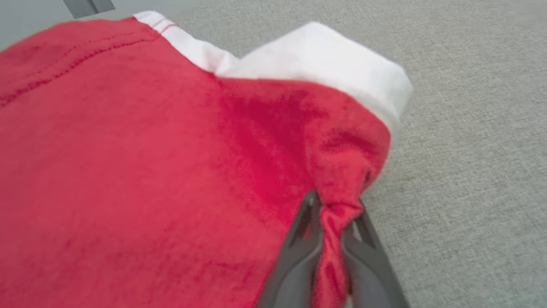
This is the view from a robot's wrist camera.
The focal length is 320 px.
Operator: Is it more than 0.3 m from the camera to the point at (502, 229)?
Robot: No
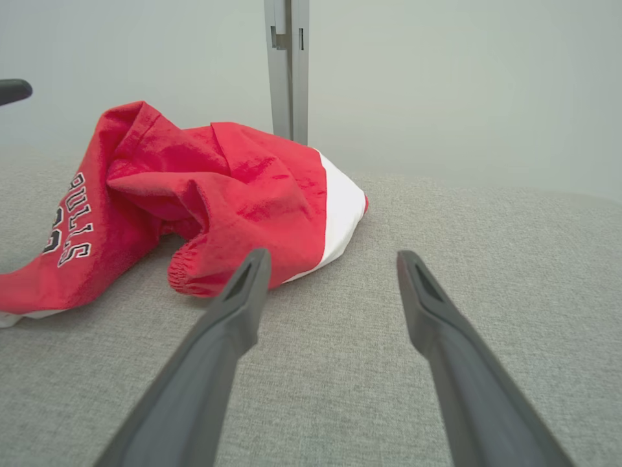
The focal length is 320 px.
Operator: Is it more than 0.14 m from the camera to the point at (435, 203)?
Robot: Yes
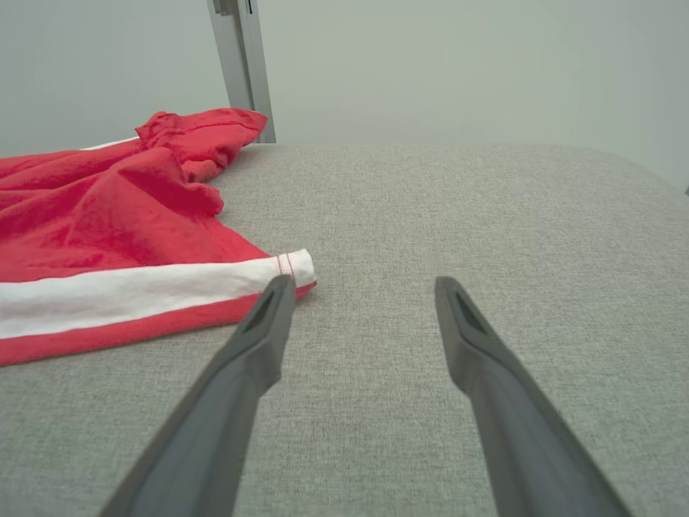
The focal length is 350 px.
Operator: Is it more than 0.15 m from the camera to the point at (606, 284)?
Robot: Yes
